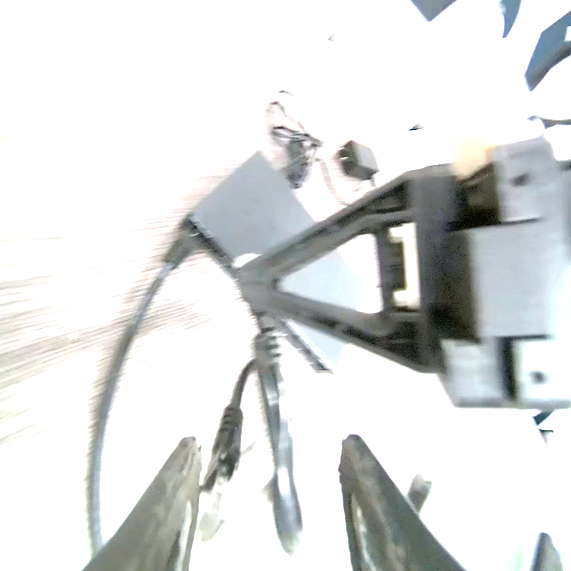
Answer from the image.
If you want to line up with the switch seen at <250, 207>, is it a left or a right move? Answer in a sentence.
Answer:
Relative to my fingers, the switch seen at <250, 207> is on my left.
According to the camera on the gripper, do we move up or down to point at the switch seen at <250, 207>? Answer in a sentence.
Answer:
Seen from the hand camera, aiming at the switch seen at <250, 207> calls for a shift up.
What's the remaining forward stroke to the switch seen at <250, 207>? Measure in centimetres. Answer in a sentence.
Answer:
The gripper's remaining advance to be level with the switch seen at <250, 207> is 18.3 centimeters.
